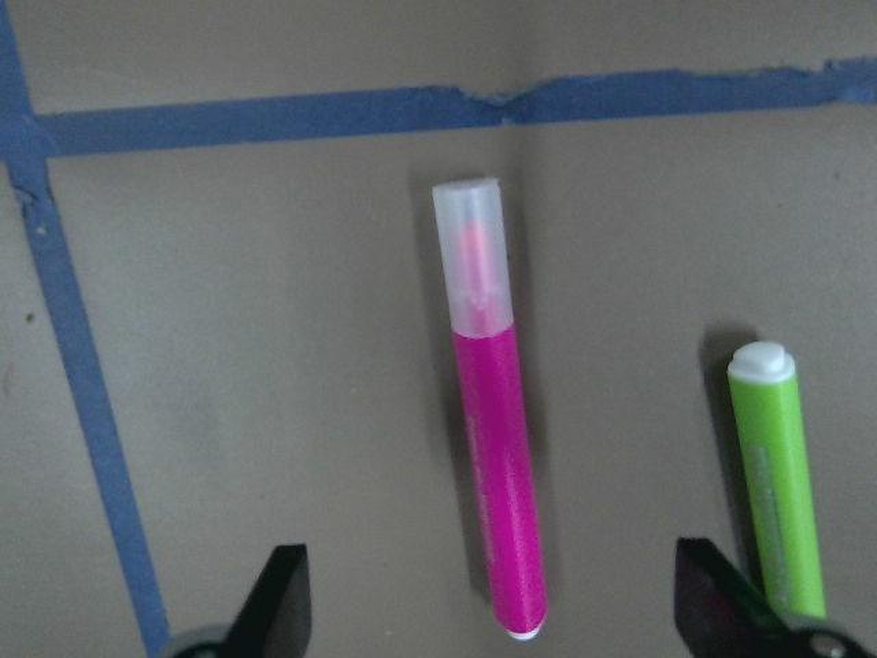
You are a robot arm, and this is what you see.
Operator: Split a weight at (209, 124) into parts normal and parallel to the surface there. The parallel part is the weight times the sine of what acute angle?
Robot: ~1 degree
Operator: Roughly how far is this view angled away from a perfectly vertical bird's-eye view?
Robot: ~21 degrees
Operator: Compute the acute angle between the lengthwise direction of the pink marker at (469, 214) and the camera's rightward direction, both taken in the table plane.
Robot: ~81 degrees
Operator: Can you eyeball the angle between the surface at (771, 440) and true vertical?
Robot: ~66 degrees
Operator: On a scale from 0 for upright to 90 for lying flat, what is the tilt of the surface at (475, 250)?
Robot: ~82 degrees
